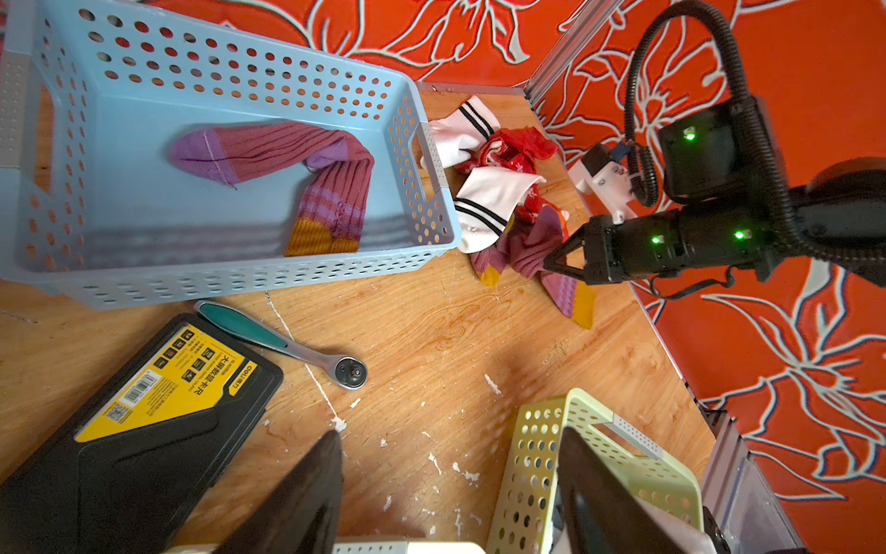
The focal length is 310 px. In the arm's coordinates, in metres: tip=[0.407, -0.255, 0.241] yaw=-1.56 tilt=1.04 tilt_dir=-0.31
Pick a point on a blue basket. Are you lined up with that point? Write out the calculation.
Blue basket: at (239, 283)
Where the gripper would land if lowered straight down: (326, 445)
Error right in the picture: about -0.091 m
Error up in the picture: about 0.105 m
Picture right, in the arm's axes = (cos(yaw), sin(yaw)) = (cos(-1.56), sin(-1.56)) = (0.011, -1.000)
Picture up, in the arm's axes = (-sin(yaw), cos(yaw)) = (1.000, 0.011)
Move = error right * picture right + error up * picture up = -0.091 * (0.011, -1.000) + 0.105 * (1.000, 0.011) = (0.104, 0.092) m
Goal = tip + move = (0.407, -0.255) + (0.104, 0.092) = (0.511, -0.163) m
Distance to move = sqrt(0.104^2 + 0.092^2) = 0.139 m
Lined up (within 0.02 m)? 0.139 >= 0.02, so no
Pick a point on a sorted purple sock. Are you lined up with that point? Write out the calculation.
Sorted purple sock: at (268, 148)
Where the gripper would land if lowered straight down: (326, 445)
Error right in the picture: about -0.104 m
Error up in the picture: about 0.246 m
Picture right, in the arm's axes = (cos(yaw), sin(yaw)) = (cos(-1.56), sin(-1.56)) = (0.011, -1.000)
Picture up, in the arm's axes = (-sin(yaw), cos(yaw)) = (1.000, 0.011)
Move = error right * picture right + error up * picture up = -0.104 * (0.011, -1.000) + 0.246 * (1.000, 0.011) = (0.245, 0.107) m
Goal = tip + move = (0.407, -0.255) + (0.245, 0.107) = (0.652, -0.148) m
Distance to move = sqrt(0.245^2 + 0.107^2) = 0.267 m
Lined up (within 0.02 m)? 0.267 >= 0.02, so no
